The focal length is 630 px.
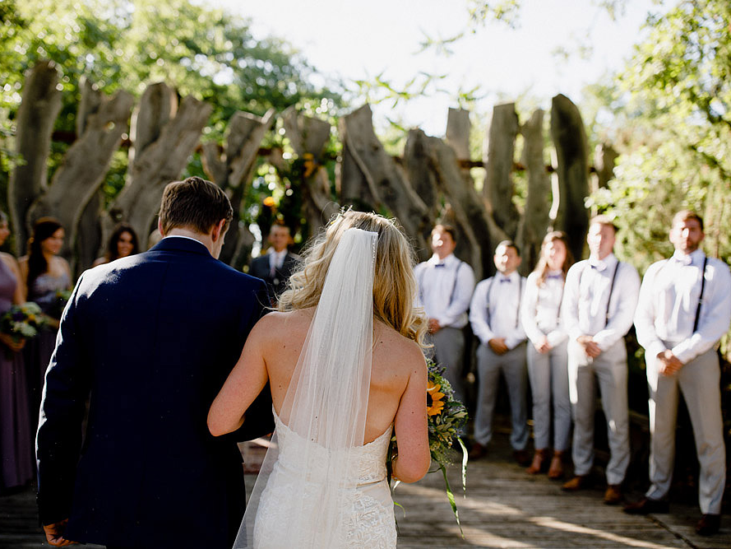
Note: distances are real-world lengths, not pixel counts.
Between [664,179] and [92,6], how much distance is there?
16651 millimetres

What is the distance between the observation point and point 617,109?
26.1 m

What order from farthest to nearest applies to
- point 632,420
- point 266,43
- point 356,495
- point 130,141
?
point 266,43 > point 130,141 > point 632,420 > point 356,495

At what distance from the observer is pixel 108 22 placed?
17.5 meters

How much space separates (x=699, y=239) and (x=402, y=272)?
349 centimetres

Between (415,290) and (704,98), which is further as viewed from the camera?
(704,98)

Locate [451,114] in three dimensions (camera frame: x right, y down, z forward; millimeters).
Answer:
(1017, -1901, 7543)

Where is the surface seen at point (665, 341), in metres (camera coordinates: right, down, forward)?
(2.22, 0.50, 4.74)

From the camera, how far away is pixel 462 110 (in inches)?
297

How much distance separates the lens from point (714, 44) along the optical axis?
534 cm

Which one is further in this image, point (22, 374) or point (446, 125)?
point (446, 125)

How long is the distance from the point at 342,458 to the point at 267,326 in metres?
0.49

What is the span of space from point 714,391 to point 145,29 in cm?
1833

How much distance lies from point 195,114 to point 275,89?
40.2ft

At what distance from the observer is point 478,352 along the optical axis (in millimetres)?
6414

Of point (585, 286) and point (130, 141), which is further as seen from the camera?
point (130, 141)

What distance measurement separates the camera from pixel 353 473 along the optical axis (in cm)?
204

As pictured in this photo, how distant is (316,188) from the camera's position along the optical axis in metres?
7.25

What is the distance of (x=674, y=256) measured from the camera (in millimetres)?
4778

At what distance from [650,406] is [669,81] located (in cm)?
290

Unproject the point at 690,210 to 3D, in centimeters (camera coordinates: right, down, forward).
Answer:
(257, -51, 506)

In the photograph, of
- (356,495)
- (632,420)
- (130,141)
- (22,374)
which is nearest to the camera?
(356,495)

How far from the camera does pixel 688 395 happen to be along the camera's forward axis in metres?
4.58
